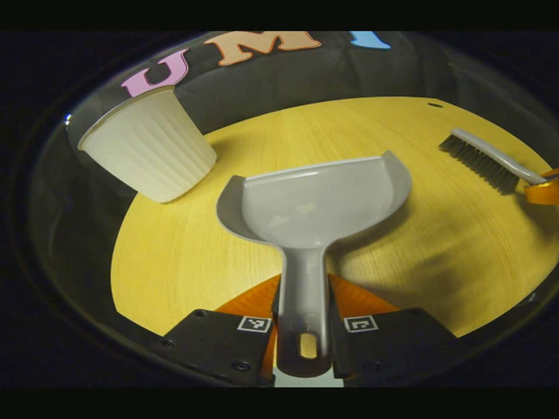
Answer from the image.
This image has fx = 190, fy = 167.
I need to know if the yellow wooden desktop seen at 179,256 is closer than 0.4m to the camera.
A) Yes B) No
A)
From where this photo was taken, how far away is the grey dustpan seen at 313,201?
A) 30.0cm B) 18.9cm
B)
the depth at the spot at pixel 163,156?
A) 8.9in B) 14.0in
A)
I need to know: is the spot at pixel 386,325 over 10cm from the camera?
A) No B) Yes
A)
